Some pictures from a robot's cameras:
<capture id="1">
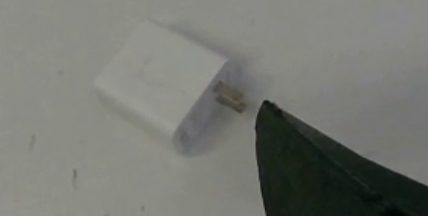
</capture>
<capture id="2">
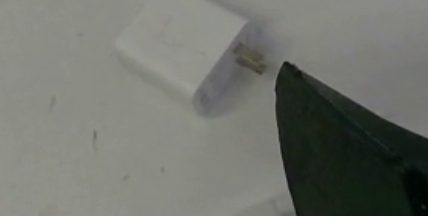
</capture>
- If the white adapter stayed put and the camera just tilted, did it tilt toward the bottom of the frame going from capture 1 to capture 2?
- Yes.
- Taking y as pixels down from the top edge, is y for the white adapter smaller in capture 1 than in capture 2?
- No.
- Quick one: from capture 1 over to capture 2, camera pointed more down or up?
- Down.
